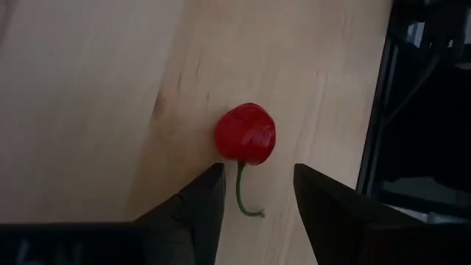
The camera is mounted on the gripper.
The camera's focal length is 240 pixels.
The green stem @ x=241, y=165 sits 10 mm from the gripper's fingertips.
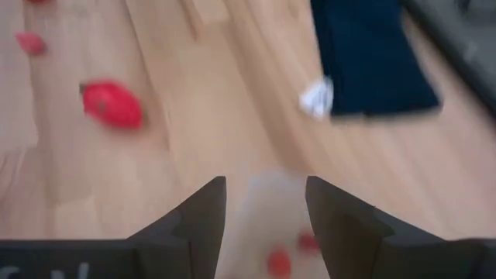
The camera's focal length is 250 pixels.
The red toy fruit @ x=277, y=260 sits 173 mm from the gripper's fingertips.
